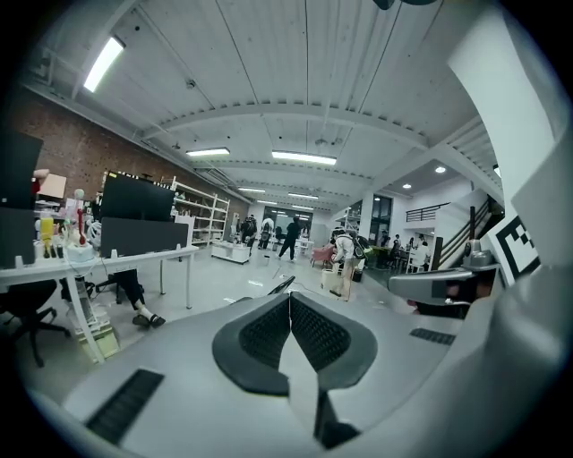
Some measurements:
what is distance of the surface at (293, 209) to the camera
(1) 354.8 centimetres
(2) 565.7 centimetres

(2)

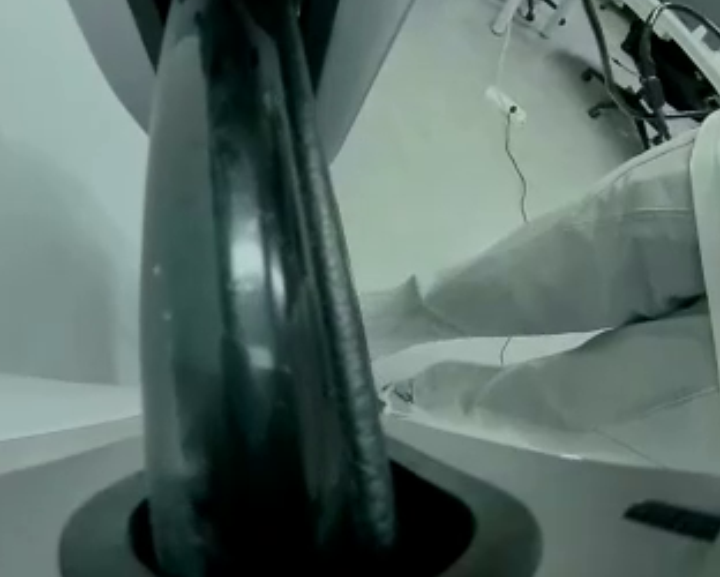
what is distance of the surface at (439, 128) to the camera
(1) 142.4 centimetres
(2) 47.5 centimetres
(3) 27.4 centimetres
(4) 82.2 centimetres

(1)

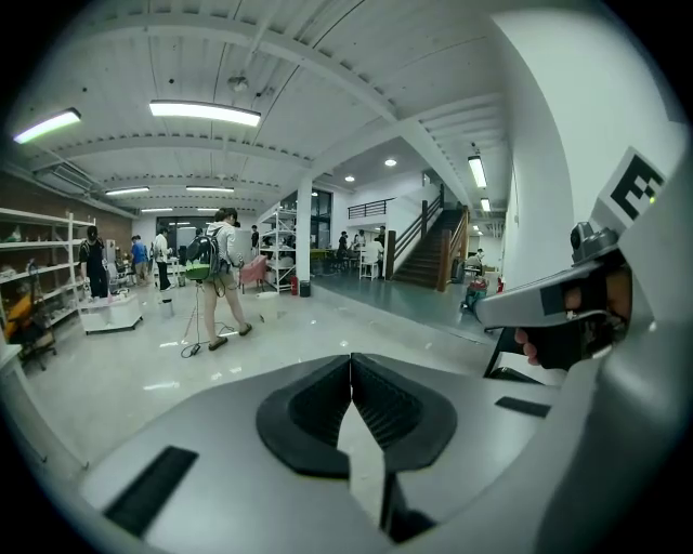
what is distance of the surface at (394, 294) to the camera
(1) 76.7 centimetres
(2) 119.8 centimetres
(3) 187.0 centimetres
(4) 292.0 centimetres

(4)

